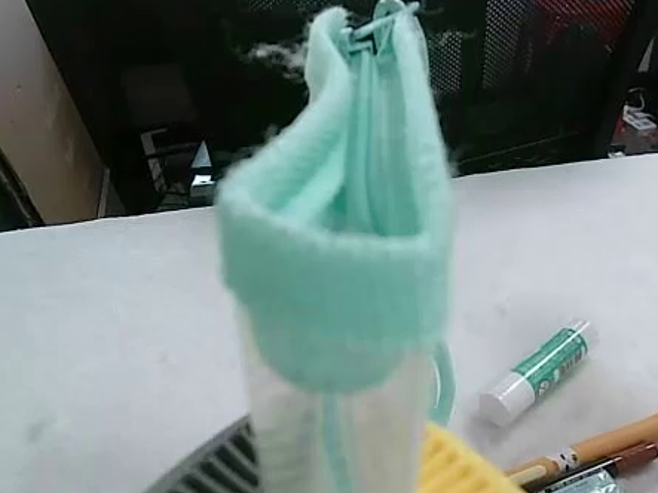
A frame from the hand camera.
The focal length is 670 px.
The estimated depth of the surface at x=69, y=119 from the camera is 1359 millimetres.
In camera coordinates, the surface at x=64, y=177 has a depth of 1246 millimetres.
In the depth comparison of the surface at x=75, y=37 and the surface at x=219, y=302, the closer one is the surface at x=219, y=302.
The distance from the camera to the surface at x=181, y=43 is 597 millimetres.
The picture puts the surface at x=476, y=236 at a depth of 465 millimetres.
